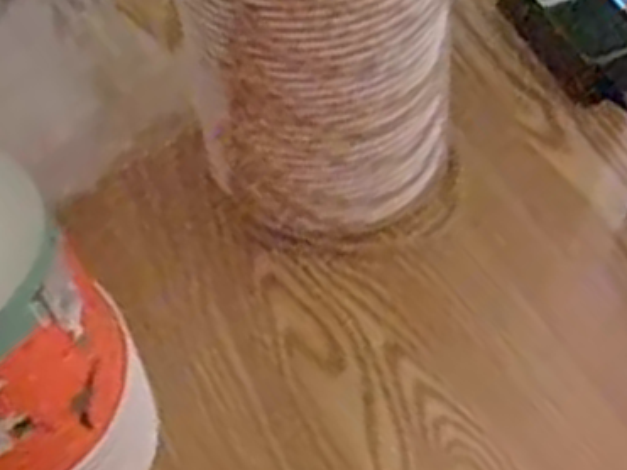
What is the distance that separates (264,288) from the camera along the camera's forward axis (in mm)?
776

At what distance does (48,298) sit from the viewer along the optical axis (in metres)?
0.560

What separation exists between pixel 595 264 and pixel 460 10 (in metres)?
0.243

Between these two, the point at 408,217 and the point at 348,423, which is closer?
the point at 348,423

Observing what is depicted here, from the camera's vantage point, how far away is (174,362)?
29.04 inches

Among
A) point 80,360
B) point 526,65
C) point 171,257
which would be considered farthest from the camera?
point 526,65

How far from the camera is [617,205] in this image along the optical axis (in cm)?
80.3

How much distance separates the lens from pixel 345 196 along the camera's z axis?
2.525 feet

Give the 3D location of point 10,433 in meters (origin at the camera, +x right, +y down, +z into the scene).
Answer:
(-0.148, 0.097, 0.586)

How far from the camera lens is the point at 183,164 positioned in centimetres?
80.8

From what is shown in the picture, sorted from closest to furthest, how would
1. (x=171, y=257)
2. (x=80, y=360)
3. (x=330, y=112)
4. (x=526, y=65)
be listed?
(x=80, y=360), (x=330, y=112), (x=171, y=257), (x=526, y=65)

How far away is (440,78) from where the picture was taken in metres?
0.751

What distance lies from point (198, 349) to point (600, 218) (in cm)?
28.2

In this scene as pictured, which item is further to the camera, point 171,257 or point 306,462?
point 171,257

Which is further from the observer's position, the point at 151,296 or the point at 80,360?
the point at 151,296

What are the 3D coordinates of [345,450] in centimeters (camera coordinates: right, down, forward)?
(1.9, 12.7, 71.0)

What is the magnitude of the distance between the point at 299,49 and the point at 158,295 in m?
0.204

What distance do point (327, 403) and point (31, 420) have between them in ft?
0.669

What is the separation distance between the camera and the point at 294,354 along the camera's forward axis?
2.456 ft

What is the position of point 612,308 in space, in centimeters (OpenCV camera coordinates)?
(19.0, 4.6, 76.0)

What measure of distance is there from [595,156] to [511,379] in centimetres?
18.4

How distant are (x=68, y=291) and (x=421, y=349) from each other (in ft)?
0.850

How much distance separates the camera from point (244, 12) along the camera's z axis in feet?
2.076
